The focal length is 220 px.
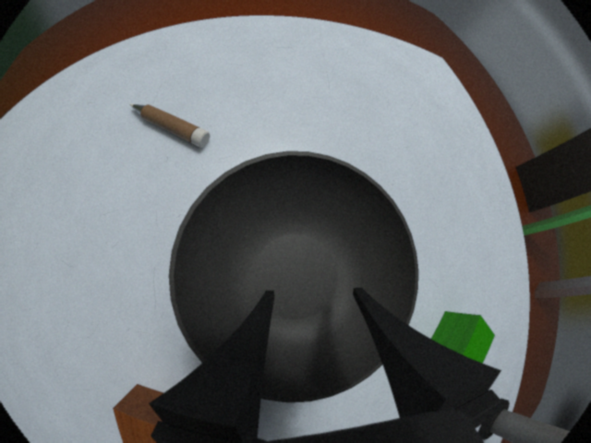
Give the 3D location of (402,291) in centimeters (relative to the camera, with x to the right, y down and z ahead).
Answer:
(7.4, 4.8, 13.1)

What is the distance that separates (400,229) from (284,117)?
137 millimetres

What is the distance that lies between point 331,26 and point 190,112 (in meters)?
0.28

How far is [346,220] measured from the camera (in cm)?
15.4

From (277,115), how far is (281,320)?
0.560 ft

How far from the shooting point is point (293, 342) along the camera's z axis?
13.3cm

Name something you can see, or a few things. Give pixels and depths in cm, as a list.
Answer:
- bowl [297, 254]: 15.2 cm
- marker [174, 125]: 14.4 cm

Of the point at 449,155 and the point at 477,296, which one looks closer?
the point at 477,296

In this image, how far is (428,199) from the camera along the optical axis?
19.5 cm

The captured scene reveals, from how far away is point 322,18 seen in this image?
1.22 m

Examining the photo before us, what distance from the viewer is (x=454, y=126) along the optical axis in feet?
0.80

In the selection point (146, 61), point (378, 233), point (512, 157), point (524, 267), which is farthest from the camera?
point (512, 157)

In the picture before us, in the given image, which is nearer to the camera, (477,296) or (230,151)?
(230,151)

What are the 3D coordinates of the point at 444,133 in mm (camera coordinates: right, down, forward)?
(207, -122, 231)

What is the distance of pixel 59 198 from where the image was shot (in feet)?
0.39

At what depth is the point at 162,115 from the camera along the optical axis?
143mm

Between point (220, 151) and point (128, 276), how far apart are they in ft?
0.41

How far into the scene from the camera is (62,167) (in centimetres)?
12.4
